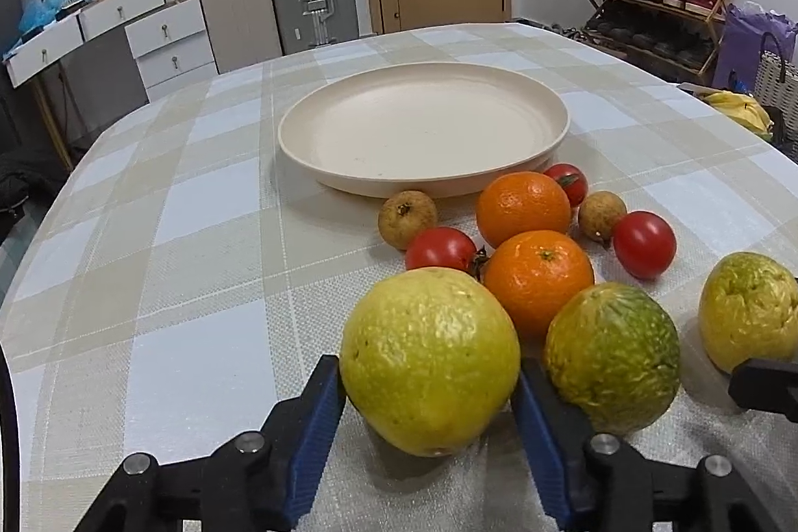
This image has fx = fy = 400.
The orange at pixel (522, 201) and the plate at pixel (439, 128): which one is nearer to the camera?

the orange

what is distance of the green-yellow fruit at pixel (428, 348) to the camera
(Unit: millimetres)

101 millimetres

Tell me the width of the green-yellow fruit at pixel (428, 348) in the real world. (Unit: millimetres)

51 millimetres

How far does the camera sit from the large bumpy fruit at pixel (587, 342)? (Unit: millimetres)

104 millimetres

